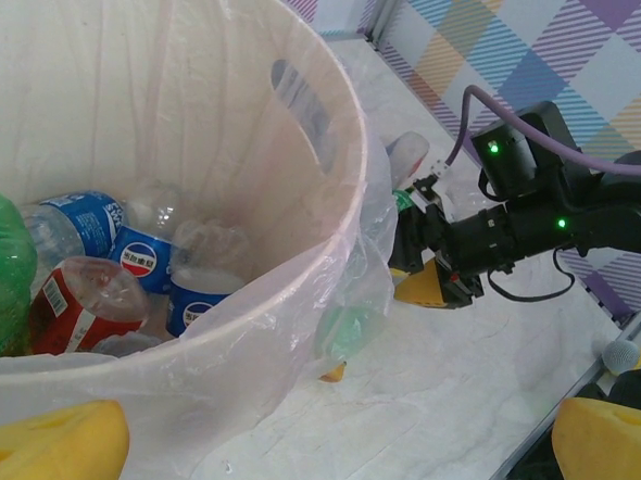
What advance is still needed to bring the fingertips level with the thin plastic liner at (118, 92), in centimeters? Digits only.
27
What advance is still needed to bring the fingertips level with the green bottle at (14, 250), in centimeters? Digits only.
11
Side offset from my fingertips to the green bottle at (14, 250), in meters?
0.15 to the left
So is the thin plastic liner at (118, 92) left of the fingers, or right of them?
left
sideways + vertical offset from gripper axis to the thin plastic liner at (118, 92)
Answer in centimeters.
16 to the left / 5 up
